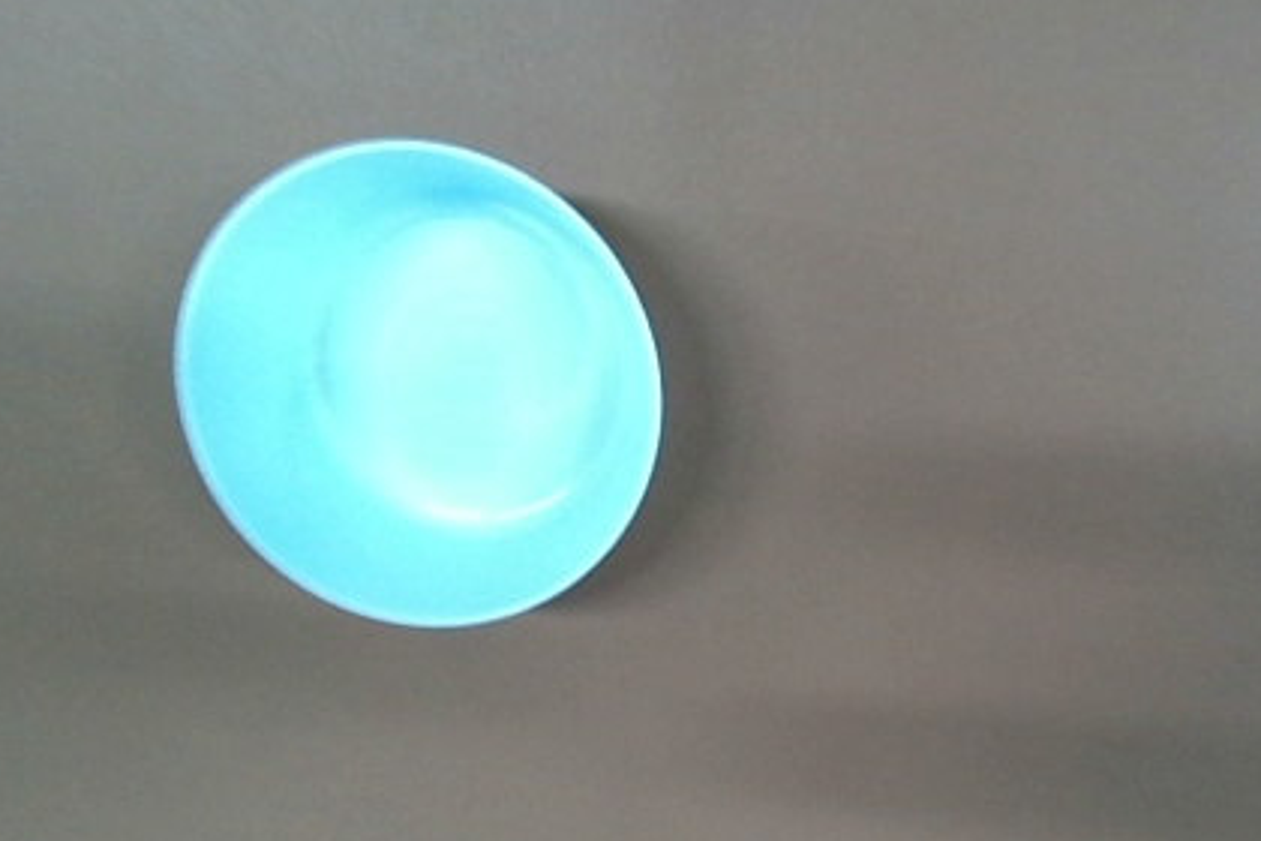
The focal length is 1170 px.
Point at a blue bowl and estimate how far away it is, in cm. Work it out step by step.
Position in the image: (418, 376)
Edge pixels: (417, 142), (417, 623)
Apparent span = 623 - 142 = 481 px
Actual span: about 12.0 cm
Distance = focal length * actual span / apparent span = 1170 * 12.0 / 481 = 29.2 cm
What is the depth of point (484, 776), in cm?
36.2
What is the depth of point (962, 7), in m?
0.296
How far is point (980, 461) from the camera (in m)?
0.329
